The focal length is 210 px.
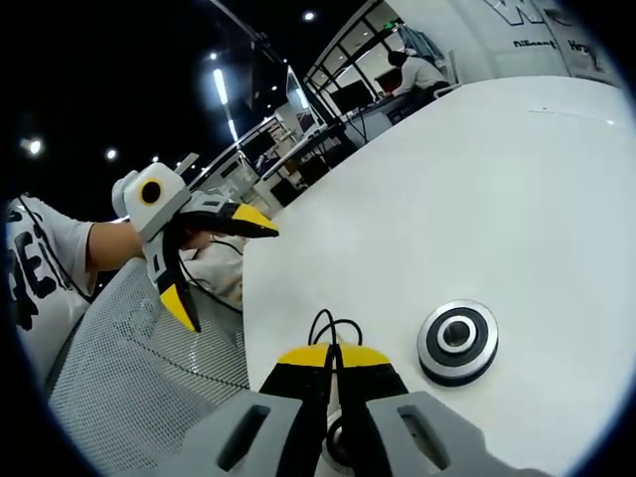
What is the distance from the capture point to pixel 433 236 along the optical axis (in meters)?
0.161

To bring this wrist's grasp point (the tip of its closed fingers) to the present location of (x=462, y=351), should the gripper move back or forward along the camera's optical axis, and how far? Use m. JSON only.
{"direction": "back", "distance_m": 0.056}

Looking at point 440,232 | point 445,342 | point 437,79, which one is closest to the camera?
point 445,342

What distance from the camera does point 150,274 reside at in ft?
0.481

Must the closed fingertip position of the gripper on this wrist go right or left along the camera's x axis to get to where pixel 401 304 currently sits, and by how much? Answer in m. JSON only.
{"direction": "right", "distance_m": 0.047}

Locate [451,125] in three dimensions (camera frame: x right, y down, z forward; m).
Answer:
(0.254, -0.241, 0.325)

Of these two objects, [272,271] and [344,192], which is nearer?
[272,271]

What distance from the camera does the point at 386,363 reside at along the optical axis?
0.078 meters

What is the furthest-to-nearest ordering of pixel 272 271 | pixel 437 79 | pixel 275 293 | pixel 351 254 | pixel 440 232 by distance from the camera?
pixel 437 79
pixel 272 271
pixel 275 293
pixel 351 254
pixel 440 232

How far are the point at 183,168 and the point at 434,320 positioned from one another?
495.9 centimetres

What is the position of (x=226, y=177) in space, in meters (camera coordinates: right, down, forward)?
(-2.251, -1.470, 4.125)

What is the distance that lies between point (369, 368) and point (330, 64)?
4.753 meters

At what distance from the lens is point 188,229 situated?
0.206 m

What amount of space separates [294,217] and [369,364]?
15.56 inches

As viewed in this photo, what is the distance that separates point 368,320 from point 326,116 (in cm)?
63.2

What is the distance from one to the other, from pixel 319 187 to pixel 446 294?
45.5 centimetres

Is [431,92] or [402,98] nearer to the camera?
[431,92]

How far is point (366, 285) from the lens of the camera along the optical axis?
6.65 inches

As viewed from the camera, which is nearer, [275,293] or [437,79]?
[275,293]

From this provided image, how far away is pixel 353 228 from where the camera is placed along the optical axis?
0.838ft

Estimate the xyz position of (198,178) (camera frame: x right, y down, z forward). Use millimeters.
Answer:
(-2997, -1512, 4048)

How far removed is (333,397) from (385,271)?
106mm

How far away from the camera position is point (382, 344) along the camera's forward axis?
0.119 m

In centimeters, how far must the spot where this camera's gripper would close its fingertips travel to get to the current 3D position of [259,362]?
9.5

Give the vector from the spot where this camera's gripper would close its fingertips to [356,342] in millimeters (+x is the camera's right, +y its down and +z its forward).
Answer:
(16, 6, 6)

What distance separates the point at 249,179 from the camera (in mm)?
4154

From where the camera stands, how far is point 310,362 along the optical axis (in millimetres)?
82
